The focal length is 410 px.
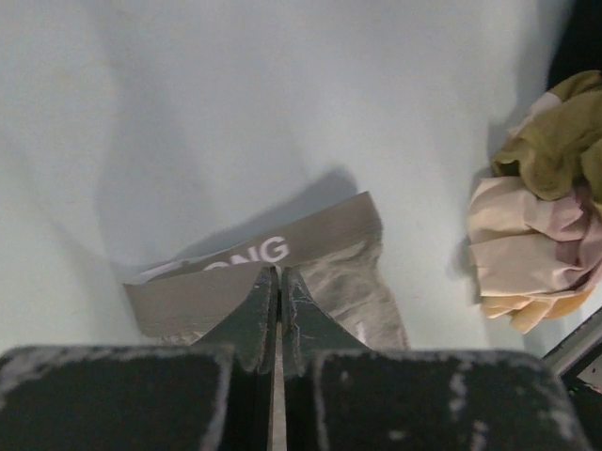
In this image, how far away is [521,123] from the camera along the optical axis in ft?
1.20

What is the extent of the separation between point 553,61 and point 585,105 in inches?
2.20

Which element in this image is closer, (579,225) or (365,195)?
(365,195)

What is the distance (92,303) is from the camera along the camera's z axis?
0.772ft

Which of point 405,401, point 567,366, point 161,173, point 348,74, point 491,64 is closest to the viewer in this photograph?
point 405,401

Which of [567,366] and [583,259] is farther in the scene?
[567,366]

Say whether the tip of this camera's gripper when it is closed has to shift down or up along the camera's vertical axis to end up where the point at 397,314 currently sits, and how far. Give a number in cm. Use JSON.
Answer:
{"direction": "down", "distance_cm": 5.6}

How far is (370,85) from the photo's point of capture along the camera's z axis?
0.29 m

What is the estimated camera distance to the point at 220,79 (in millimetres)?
245

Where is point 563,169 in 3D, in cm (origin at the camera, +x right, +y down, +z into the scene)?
(23.0, -4.9, 36.1)

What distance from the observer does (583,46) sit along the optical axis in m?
0.35

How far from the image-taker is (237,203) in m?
0.27

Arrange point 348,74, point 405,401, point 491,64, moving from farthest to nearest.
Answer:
point 491,64 > point 348,74 > point 405,401

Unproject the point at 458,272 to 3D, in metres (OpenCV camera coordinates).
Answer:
(0.143, 0.043, 0.373)

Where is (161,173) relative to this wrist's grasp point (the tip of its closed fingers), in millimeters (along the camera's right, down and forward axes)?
(-77, -51, 91)

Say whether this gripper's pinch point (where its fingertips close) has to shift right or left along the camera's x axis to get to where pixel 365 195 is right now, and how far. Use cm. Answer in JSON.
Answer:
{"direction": "right", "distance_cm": 5.4}

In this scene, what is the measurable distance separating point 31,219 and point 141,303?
77mm

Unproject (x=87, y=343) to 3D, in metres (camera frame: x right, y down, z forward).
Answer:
(-0.129, 0.071, 0.238)

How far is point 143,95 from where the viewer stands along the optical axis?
0.23m

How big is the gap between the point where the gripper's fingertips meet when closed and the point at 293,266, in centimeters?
13.6

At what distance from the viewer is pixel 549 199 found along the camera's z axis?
13.69 inches

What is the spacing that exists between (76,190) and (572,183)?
0.39m

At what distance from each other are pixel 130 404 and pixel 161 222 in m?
0.23

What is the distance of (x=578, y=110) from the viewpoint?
0.35 m

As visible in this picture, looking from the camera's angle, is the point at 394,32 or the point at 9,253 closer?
the point at 9,253

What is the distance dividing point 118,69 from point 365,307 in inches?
9.52

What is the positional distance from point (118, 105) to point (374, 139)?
177mm
